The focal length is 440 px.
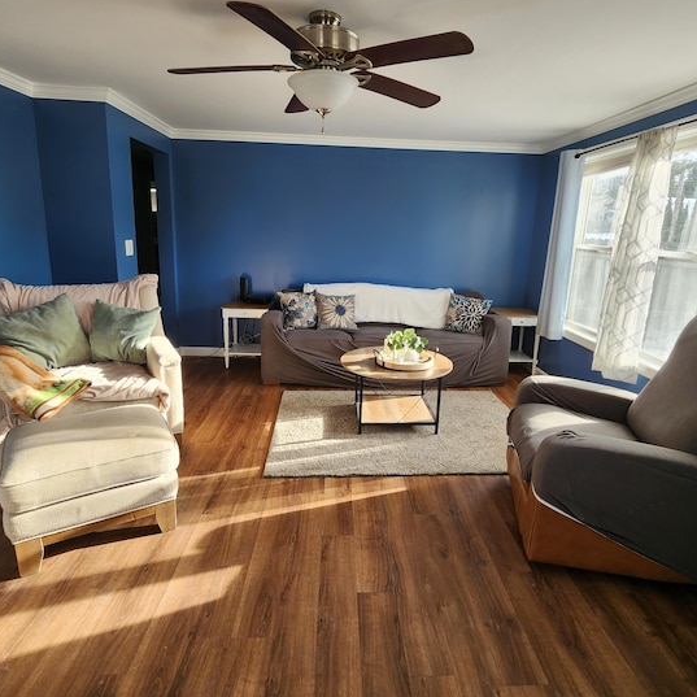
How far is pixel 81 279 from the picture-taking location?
3.40 meters

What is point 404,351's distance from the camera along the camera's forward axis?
10.0ft

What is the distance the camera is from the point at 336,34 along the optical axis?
5.47 feet

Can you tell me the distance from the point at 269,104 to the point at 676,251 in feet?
9.70

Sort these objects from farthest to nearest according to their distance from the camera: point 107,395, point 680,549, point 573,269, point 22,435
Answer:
point 573,269
point 107,395
point 22,435
point 680,549

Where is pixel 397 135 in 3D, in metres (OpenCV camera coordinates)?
(0.47, -2.03, 4.03)

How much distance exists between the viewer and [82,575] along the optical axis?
1.85 m

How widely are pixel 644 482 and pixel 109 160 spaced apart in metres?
3.72

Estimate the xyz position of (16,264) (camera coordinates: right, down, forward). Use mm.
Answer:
(-2223, -575, 3001)

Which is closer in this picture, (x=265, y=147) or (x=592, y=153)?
(x=592, y=153)

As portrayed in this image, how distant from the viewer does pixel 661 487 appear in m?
1.60

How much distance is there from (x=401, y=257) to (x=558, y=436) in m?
3.12

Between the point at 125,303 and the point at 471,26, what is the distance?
8.81 feet

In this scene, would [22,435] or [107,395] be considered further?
[107,395]

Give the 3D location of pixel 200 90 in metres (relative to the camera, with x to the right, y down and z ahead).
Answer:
(-0.98, -1.72, 2.85)

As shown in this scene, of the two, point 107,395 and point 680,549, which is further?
point 107,395

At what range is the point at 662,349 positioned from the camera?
9.37 feet

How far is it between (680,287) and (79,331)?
385 centimetres

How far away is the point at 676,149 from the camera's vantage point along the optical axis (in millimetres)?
2650

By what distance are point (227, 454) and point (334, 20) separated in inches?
92.6

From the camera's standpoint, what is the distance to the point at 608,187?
3.51 meters

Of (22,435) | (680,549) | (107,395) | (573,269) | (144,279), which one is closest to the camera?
(680,549)

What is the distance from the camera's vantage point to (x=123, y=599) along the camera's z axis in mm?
1741
